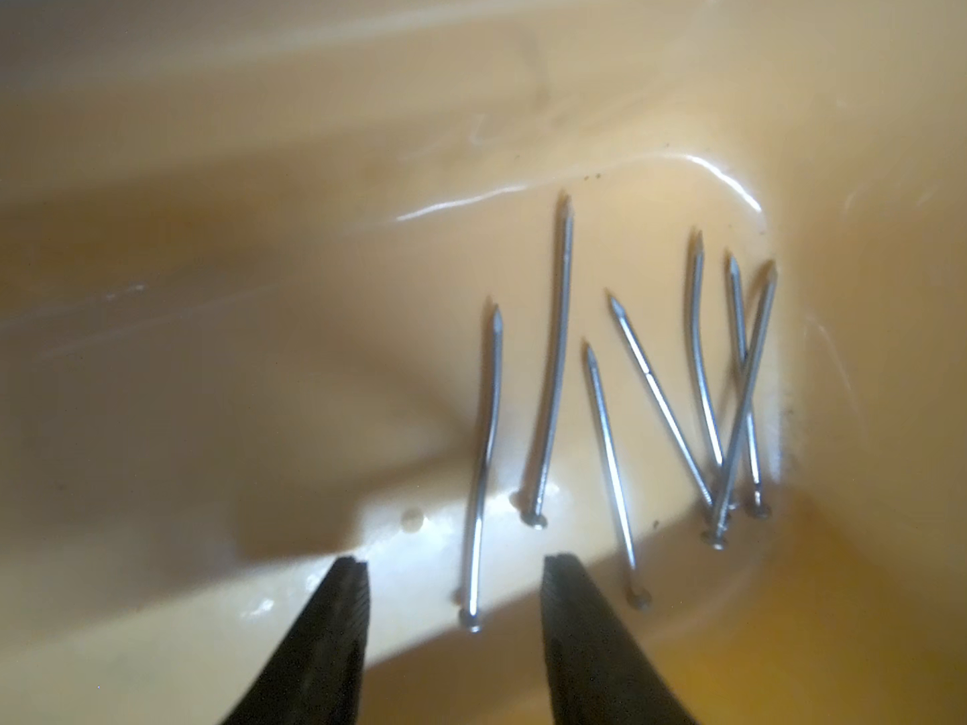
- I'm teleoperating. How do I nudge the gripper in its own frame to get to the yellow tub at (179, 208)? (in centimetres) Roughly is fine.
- You'd move 5 cm left, 7 cm up and 2 cm forward.
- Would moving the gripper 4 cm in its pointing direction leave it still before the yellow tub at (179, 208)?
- nope
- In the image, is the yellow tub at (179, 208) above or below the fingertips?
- The yellow tub at (179, 208) appears above the fingertips in the image.
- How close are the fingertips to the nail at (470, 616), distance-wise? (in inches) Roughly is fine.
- roughly 1 in
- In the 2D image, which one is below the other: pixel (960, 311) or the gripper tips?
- The gripper tips appear below pixel (960, 311) in the 2D image.
